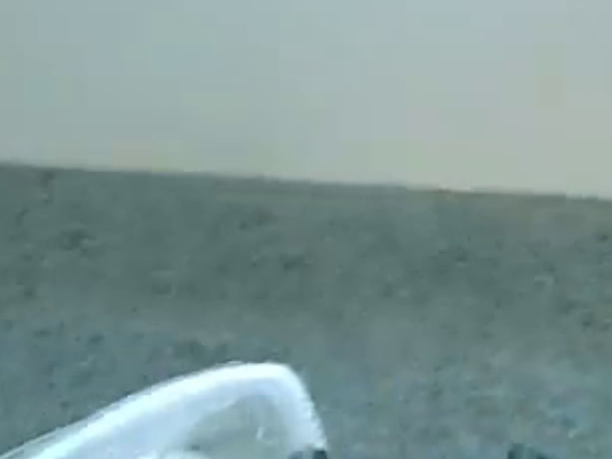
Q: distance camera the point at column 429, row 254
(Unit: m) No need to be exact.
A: around 0.41 m
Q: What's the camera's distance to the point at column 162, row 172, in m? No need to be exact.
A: around 0.49 m
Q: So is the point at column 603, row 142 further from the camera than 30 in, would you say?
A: no
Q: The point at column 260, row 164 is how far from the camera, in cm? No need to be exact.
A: around 48 cm
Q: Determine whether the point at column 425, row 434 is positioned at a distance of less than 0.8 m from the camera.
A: yes
